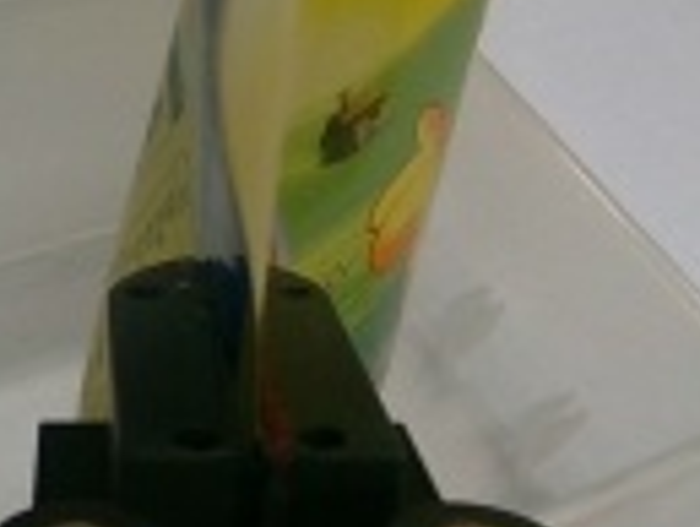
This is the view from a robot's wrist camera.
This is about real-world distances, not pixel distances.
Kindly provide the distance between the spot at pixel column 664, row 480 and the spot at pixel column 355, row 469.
154 millimetres
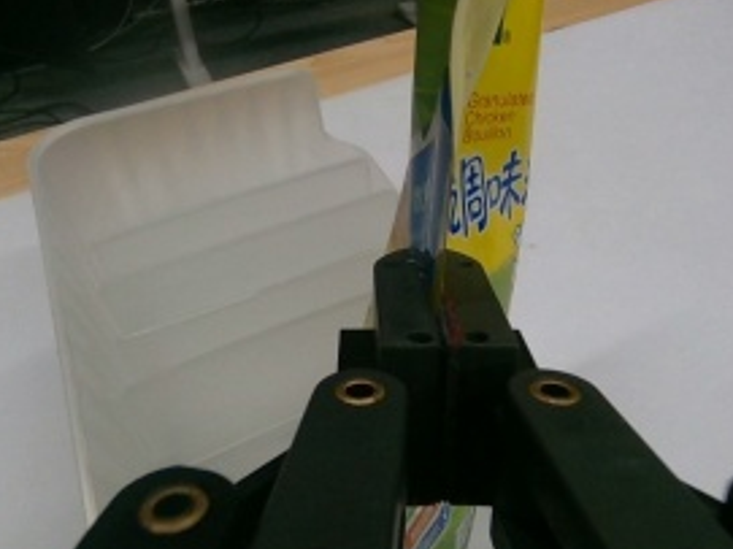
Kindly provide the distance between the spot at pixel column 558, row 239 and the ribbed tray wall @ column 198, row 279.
195 millimetres
